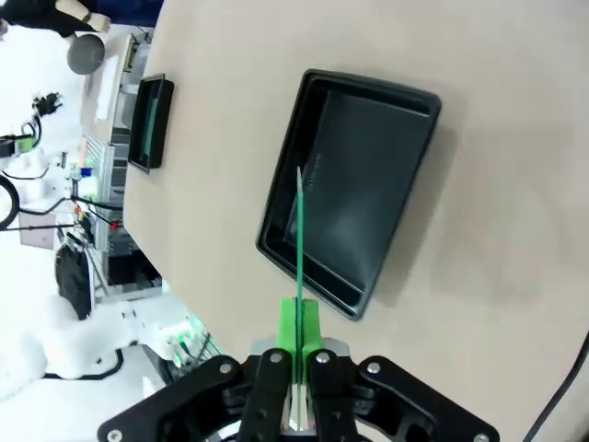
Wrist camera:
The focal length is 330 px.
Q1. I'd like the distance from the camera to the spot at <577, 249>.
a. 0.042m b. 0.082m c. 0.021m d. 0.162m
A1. d

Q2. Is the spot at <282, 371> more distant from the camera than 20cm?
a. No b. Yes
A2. a

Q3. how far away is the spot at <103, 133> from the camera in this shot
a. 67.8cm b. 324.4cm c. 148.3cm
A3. c

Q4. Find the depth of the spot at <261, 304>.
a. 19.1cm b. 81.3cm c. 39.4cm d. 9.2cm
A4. c

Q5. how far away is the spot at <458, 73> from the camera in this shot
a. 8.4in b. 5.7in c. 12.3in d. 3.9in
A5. a

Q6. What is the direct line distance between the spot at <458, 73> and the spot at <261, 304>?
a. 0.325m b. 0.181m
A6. a

